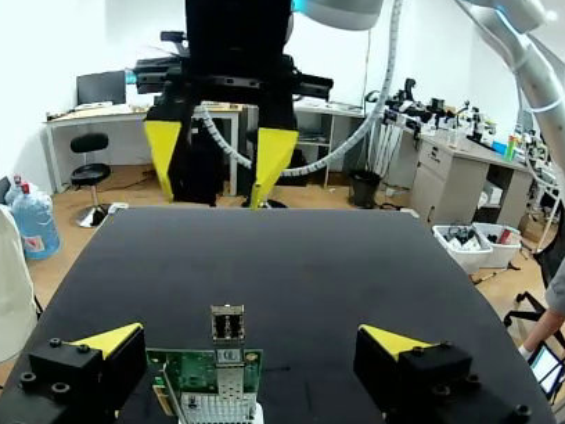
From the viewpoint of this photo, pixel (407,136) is 2.3 m away.
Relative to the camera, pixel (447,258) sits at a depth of 0.5 m.
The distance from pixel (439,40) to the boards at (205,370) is 3.5 m.
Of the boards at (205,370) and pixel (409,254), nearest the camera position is the boards at (205,370).
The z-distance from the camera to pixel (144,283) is 0.4 m.
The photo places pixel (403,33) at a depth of 2.4 m.
